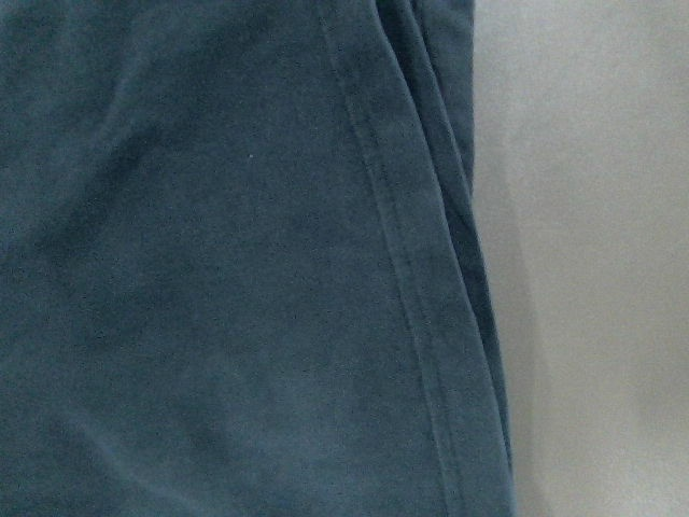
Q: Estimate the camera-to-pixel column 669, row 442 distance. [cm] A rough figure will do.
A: 16 centimeters
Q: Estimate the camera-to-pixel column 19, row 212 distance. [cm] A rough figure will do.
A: 19 centimeters
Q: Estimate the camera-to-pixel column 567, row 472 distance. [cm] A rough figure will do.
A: 16 centimeters
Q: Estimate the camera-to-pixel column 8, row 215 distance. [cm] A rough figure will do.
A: 19 centimeters
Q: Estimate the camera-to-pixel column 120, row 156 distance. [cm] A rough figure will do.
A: 18 centimeters
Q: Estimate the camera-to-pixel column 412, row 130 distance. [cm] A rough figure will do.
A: 16 centimeters
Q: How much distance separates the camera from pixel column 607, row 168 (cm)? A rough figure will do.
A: 16 centimeters
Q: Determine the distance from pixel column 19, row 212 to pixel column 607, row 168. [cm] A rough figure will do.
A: 21 centimeters
